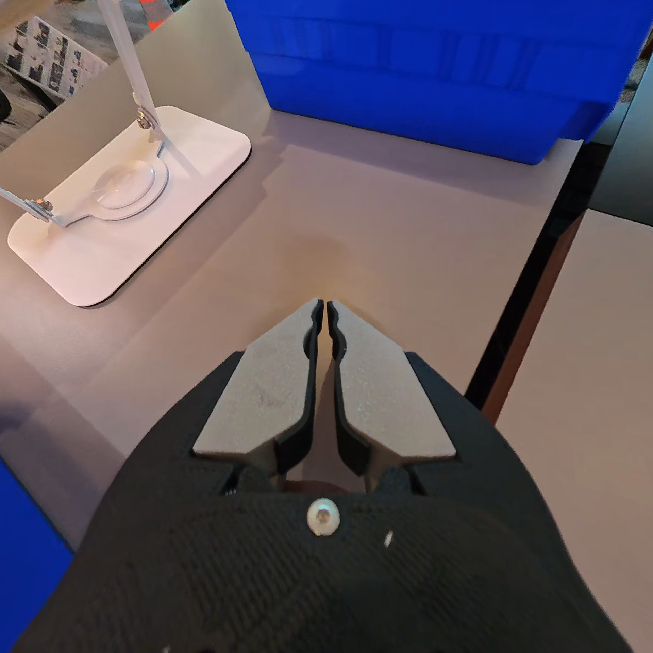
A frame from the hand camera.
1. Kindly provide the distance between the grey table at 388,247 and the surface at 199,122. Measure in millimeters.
It comes to 263 mm.
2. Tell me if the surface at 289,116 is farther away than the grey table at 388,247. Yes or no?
Yes
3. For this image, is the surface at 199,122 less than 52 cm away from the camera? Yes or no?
Yes
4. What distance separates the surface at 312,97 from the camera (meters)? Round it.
Roughly 0.26 m from the viewpoint.
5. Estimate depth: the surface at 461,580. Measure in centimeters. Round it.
The camera is 4 cm from the surface at 461,580.
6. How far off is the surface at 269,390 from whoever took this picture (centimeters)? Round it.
I'd say 8 cm.
